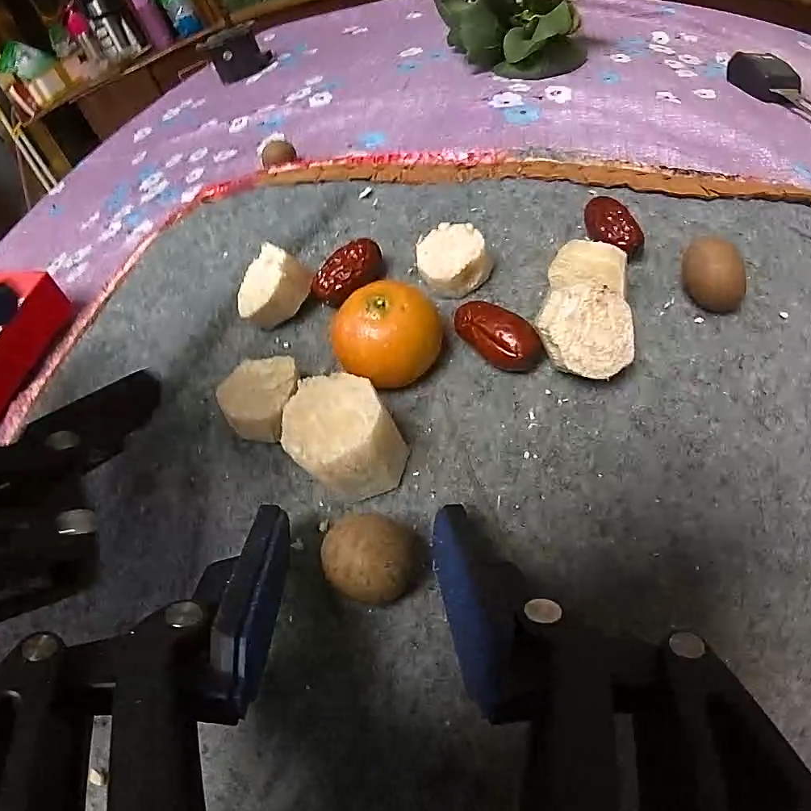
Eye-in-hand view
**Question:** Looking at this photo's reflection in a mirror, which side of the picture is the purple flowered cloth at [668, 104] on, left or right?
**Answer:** Left.

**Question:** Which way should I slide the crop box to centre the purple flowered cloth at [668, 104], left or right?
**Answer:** Right.

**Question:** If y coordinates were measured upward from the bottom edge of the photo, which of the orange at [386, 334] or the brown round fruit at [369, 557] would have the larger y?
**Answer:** The orange.

